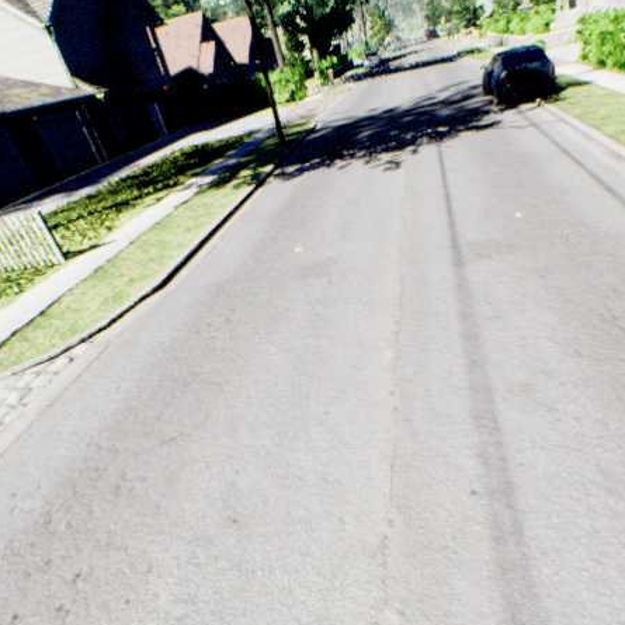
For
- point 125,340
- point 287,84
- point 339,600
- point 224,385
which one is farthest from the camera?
point 287,84

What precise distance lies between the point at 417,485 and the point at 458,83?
25796 millimetres

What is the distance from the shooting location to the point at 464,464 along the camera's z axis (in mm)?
3547

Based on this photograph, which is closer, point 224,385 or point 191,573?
point 191,573

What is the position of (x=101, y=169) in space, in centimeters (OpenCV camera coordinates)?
(-1141, -775, 2555)

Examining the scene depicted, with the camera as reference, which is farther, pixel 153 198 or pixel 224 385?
pixel 153 198

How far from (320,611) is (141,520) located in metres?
1.82

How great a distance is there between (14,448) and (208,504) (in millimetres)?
2770

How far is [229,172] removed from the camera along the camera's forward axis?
53.2 feet

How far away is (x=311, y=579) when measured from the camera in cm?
305

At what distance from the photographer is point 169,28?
42.3m

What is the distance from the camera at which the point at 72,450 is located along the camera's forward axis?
4893 mm

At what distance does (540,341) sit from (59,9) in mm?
31316

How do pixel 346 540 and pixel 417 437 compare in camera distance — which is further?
pixel 417 437

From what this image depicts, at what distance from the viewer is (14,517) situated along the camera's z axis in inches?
166

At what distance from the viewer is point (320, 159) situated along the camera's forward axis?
15.2m

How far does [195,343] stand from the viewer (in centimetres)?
630

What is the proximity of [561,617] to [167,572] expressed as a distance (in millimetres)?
2689

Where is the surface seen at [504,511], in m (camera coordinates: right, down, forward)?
(1.39, 1.44, 3.11)

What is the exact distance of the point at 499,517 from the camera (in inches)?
122

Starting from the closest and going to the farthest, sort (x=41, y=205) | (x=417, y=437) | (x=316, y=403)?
(x=417, y=437), (x=316, y=403), (x=41, y=205)

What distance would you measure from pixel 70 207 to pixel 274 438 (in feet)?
54.2

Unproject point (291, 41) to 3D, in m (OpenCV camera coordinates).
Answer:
(-2.50, -34.93, 60.04)
